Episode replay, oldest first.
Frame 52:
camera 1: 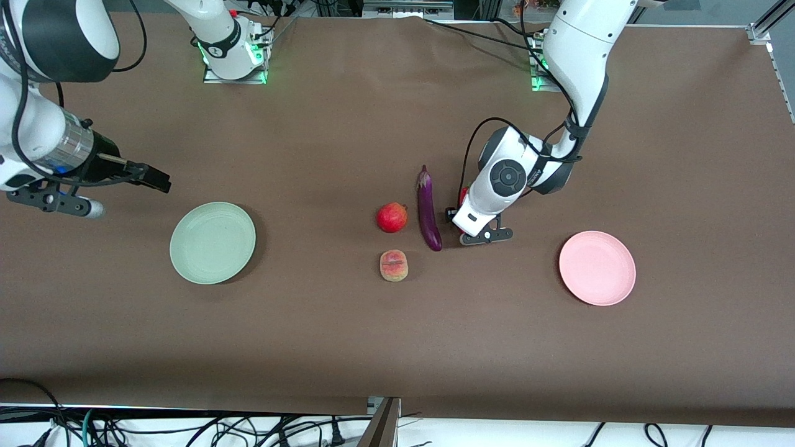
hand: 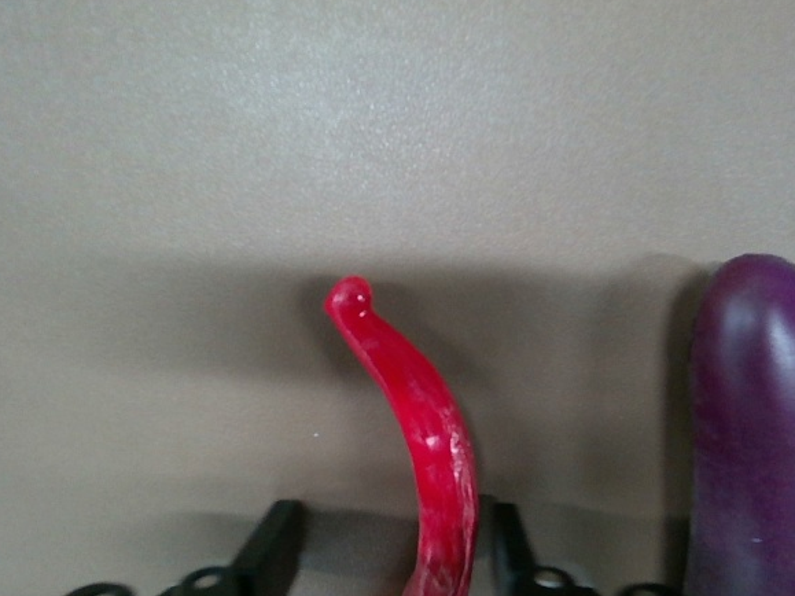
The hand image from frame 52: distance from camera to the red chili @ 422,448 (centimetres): 13
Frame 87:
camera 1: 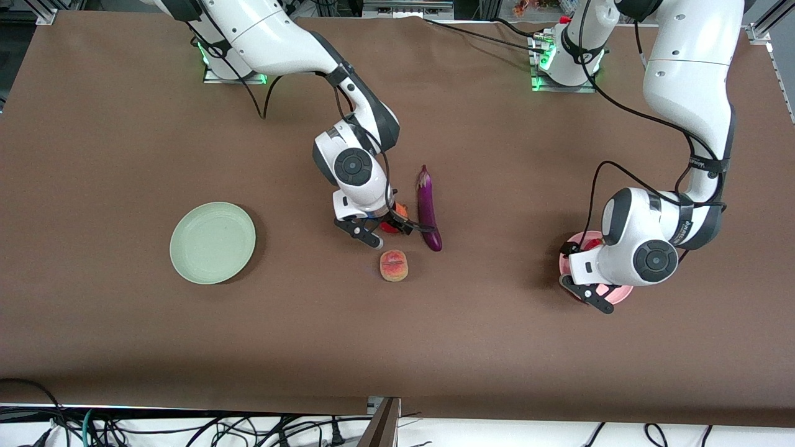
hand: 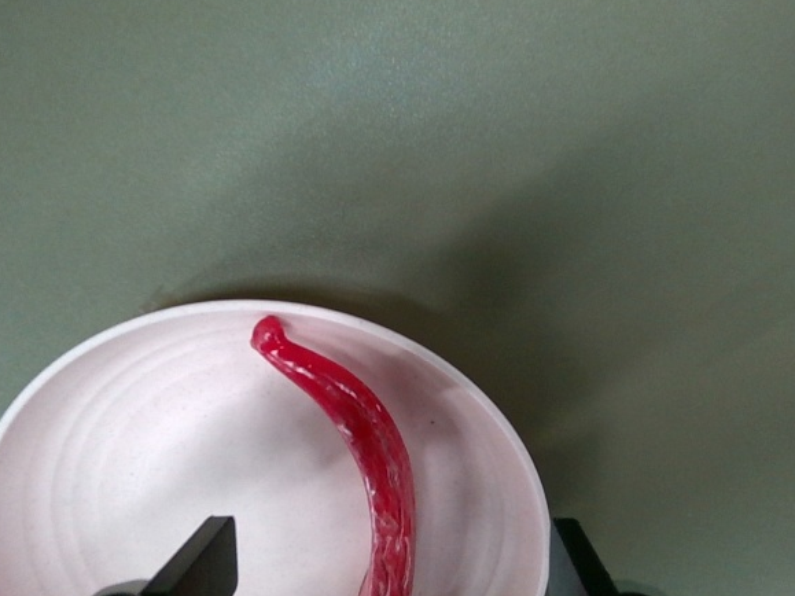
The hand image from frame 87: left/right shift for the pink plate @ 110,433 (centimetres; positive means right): -10
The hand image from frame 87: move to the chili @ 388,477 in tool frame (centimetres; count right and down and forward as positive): (+0, -1, +2)
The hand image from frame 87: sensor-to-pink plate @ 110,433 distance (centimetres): 19
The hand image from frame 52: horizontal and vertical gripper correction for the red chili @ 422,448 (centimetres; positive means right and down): (+1, -4)
